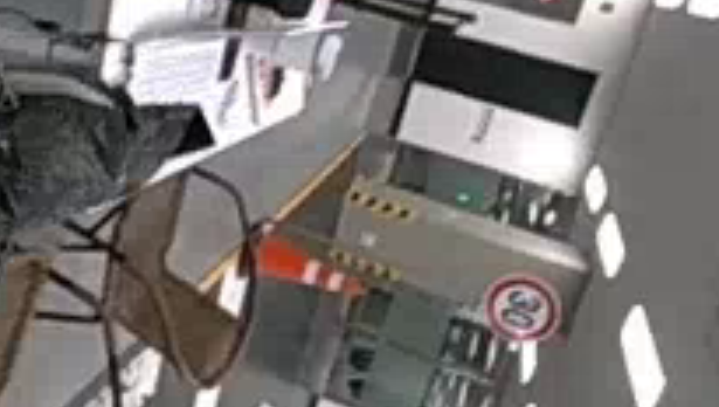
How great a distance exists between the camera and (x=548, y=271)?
8.009 meters

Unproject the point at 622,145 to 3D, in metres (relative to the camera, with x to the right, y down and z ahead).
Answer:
(2.784, -0.635, 8.627)

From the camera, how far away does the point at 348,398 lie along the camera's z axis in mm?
11373

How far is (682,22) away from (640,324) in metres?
3.411

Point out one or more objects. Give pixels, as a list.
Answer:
- dark package [71,159]

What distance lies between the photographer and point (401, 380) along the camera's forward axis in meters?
11.089

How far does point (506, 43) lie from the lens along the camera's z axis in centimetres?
975.3

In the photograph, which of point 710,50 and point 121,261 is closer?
point 121,261

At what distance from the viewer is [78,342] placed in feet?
9.974

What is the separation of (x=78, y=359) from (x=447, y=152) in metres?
7.555

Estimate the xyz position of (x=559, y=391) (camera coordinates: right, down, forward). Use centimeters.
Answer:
(182.5, 175.3, 748.4)

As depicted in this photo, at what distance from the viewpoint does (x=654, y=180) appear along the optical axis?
679.6 cm

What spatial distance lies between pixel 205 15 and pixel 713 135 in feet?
16.660

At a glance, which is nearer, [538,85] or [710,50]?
[710,50]

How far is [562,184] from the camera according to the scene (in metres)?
9.960

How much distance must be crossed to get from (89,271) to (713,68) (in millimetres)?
5145

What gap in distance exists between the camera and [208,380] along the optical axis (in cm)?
215.4

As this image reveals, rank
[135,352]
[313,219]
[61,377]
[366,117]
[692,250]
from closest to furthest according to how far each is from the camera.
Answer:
[61,377], [135,352], [692,250], [313,219], [366,117]
